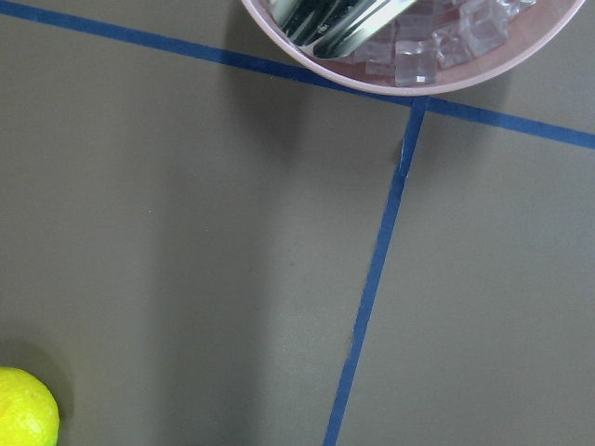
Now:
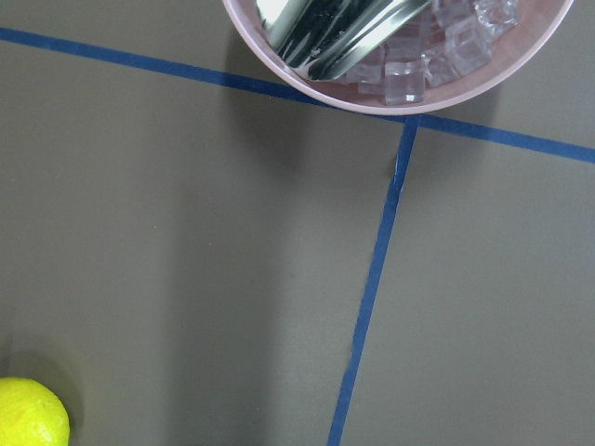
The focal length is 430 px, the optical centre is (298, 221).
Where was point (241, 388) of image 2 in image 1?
[237, 379]
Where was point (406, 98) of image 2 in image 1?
[417, 79]
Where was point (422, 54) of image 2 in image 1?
[434, 33]
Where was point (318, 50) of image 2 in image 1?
[325, 26]
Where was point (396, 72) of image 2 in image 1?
[407, 51]
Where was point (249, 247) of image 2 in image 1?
[247, 234]
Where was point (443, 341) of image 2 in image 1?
[446, 332]
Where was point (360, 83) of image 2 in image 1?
[367, 62]
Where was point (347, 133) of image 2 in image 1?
[351, 116]
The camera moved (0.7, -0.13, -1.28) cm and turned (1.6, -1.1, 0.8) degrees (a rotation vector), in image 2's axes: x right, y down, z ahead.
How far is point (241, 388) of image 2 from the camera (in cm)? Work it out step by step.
In image 1: (237, 379)
Lens distortion: small
With the camera's turn undone = (237, 379) rotated by (-1.6, 1.1, -0.8) degrees = (247, 393)
Parallax in x = 247 - 241 = 6 px, too small to triangulate
Estimated depth ≈ 35.6 cm
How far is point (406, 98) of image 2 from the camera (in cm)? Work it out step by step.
In image 1: (417, 79)
Lens distortion: small
With the camera's turn undone = (417, 79) rotated by (-1.6, 1.1, -0.8) degrees = (423, 90)
Parallax in x = 423 - 406 = 17 px
Pixels from centre = 423 - 298 = 125 px
Depth = (focal length × move right - pixels from centre × move ahead) / parallax = (430 × 0.7 - 125 × (-1.28)) / 17 = (301 - (-160)) / 17 = 461 / 17 = 27.1 cm
